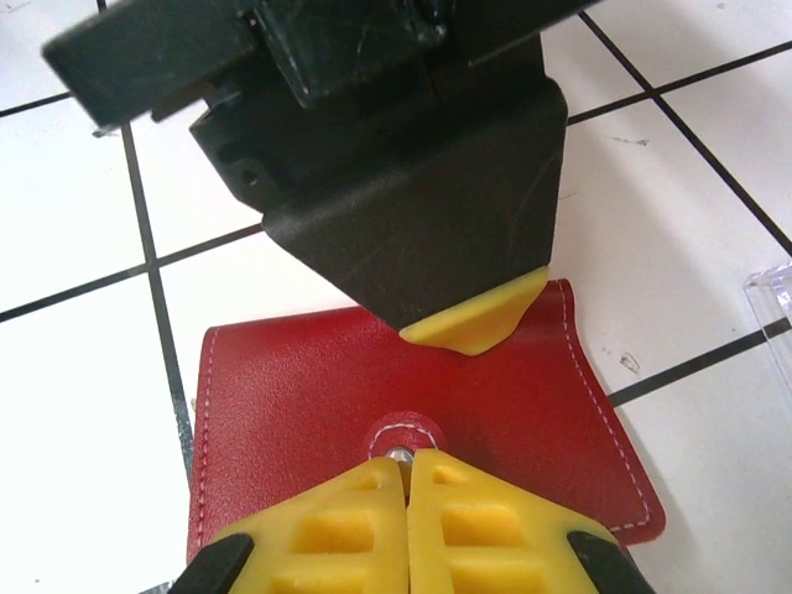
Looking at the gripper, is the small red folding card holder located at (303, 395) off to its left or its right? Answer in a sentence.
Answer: For the small red folding card holder located at (303, 395), it's left.
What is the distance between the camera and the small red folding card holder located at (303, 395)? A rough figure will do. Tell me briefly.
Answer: Approximately 5 inches.
